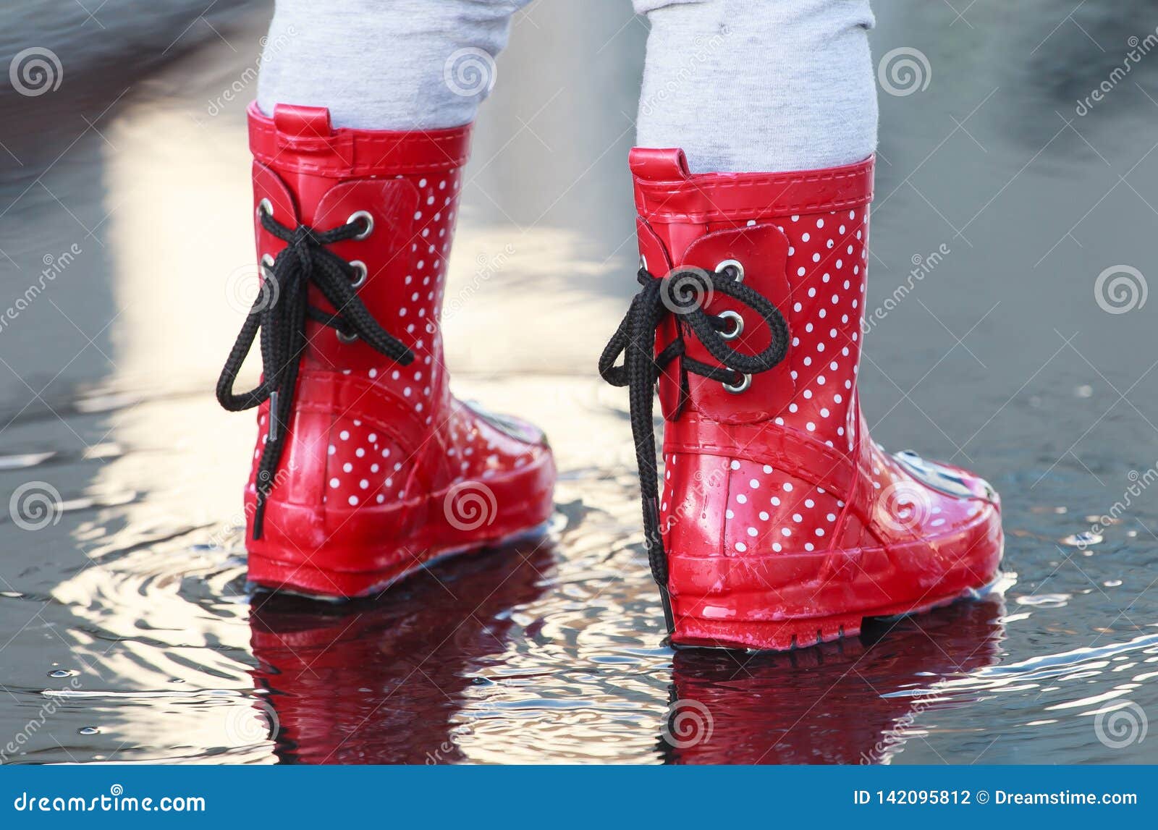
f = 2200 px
- What depth does the camera see the boot sole at pixel (828, 590) at? In centimetres, please. Reply in plain English.
- 80.1 cm or so.
- If I'm looking through this camera, how far away is the boot pull tab at pixel (312, 138)? In centimetres, please. Reply in plain English.
- Its depth is about 80.5 cm.
- What's the straight distance from the boot sole at pixel (828, 590) over to the boot shaft at pixel (775, 264)? In centimetres, please. Reply in plain English.
- Just about 12.2 cm.
- Give me the range from the camera to pixel (99, 361). In centimetres, please. Reply in plain English.
- Roughly 110.4 cm from the viewpoint.
- Could you check if the boot shaft at pixel (775, 264) is closer to the camera than 100 cm? (yes/no)
- Yes
